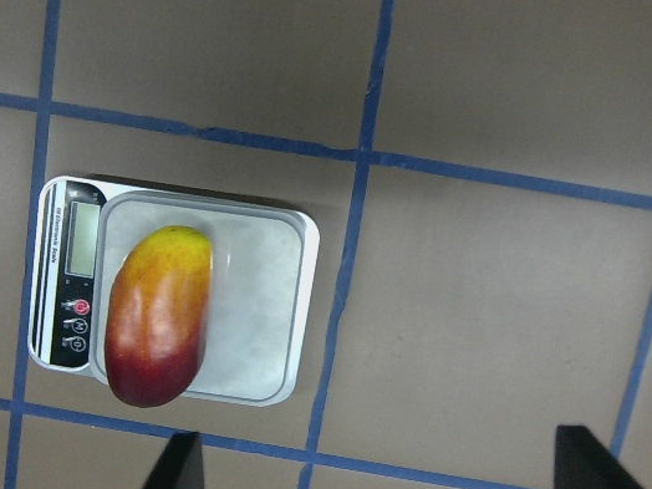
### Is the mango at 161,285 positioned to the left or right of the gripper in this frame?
Left for the mango at 161,285.

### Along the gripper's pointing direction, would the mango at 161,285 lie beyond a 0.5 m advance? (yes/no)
no

